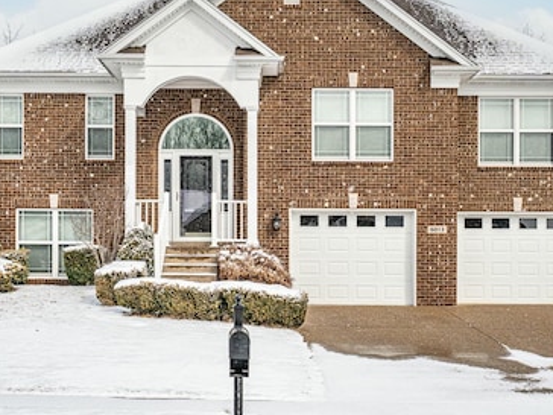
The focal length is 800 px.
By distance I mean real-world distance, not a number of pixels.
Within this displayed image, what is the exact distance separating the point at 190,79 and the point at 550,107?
8.90 m

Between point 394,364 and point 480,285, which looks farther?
point 480,285

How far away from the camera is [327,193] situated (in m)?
18.9

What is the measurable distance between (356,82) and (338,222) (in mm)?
3335

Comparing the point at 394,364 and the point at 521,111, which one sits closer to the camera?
the point at 394,364

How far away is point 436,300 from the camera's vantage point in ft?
62.0

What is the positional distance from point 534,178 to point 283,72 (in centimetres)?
670

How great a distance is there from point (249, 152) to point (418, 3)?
26.2 ft

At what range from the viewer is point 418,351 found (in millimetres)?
12377

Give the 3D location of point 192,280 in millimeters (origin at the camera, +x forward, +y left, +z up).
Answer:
(16790, 1760, -1524)

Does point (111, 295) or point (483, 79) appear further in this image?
point (483, 79)

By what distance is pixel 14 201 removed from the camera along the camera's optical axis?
19778 millimetres

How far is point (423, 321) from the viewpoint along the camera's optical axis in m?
16.1

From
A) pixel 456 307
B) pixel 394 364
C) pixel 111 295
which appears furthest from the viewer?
pixel 456 307

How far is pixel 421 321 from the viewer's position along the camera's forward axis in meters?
16.1

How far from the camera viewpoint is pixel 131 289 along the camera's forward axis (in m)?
14.6

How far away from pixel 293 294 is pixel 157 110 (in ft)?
23.5

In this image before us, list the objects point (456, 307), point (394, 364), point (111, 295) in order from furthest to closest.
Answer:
point (456, 307), point (111, 295), point (394, 364)

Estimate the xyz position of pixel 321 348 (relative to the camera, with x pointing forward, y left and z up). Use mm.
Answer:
(12468, -699, -2199)

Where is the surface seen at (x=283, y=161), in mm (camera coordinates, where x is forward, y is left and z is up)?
(18888, -163, 1072)

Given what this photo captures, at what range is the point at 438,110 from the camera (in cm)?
1893

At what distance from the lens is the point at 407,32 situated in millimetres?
18930

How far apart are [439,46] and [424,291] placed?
573 centimetres
